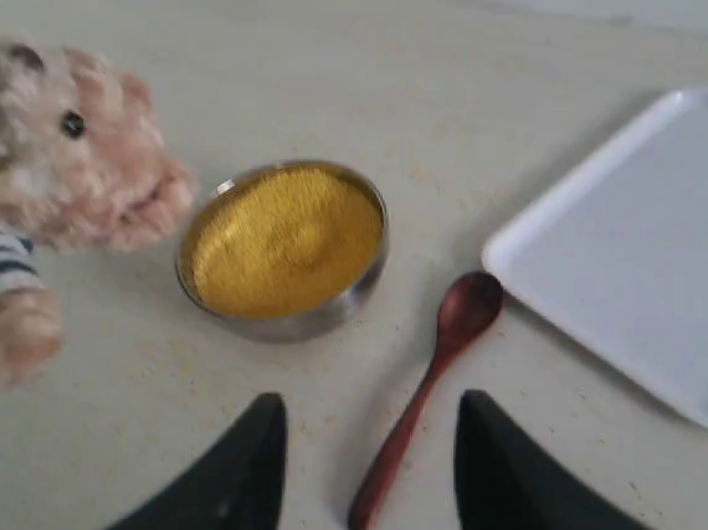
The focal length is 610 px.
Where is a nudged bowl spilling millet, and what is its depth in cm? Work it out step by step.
Position in the image: (286, 241)
Edges: (197, 297), (362, 191)
Size in pixels = √((362 − 197)² + (297 − 191)²) = 196 px
Physical size ≈ 13.0 cm
Depth = focal length × physical size ÷ size in pixels = 610 × 13.0 ÷ 196 = 40.5 cm
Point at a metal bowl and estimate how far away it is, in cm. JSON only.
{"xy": [306, 325], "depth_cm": 36.3}
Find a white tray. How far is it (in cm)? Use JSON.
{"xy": [642, 255], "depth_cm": 41.7}
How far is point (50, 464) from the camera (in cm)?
38.7
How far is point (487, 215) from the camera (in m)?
0.463
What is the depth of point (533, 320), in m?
0.400
